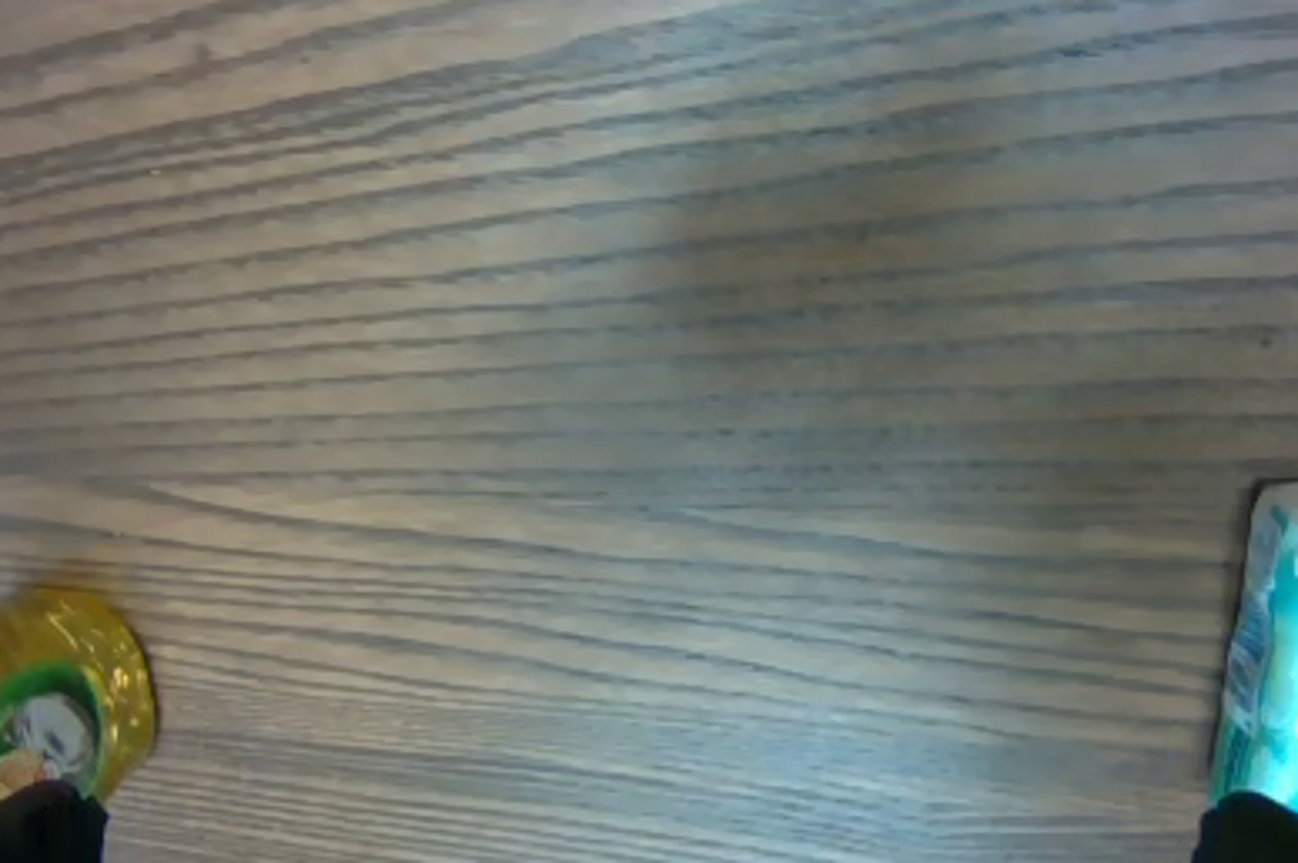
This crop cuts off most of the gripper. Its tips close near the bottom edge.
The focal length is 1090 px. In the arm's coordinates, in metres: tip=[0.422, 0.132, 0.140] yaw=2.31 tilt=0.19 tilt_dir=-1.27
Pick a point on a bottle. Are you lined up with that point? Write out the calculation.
Bottle: at (11, 707)
Going straight down, the gripper lands at: (797, 381)
Gap right in the picture: about -0.176 m
Gap up in the picture: about -0.079 m
Picture right, in the arm's axes = (cos(yaw), sin(yaw)) = (cos(2.31), sin(2.31)) = (-0.674, 0.739)
Picture up, in the arm's axes = (-sin(yaw), cos(yaw)) = (-0.739, -0.674)
Move = gap right * picture right + gap up * picture up = -0.176 * (-0.674, 0.739) + (-0.079) * (-0.739, -0.674) = (0.177, -0.077) m
Target = tip + move = (0.422, 0.132) + (0.177, -0.077) = (0.599, 0.055) m
Distance to move = sqrt(0.177^2 + (-0.077)^2) = 0.193 m
Lined up (within 0.02 m)? 0.193 >= 0.02, so no
